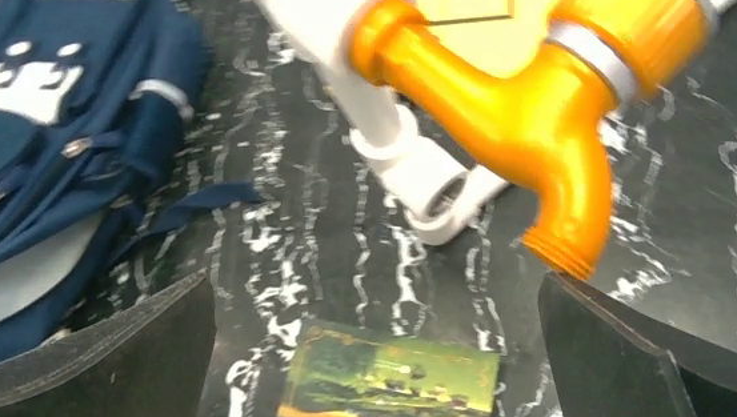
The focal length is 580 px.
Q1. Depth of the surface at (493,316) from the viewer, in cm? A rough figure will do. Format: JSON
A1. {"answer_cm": 43}

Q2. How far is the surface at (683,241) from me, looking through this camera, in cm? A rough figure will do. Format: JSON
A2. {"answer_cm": 41}

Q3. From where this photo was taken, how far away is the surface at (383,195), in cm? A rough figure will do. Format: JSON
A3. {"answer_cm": 49}

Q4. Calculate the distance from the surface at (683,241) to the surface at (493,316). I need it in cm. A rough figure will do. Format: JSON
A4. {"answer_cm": 15}

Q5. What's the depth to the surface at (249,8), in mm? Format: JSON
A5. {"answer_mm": 609}

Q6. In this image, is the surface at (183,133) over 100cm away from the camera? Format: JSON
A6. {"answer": false}

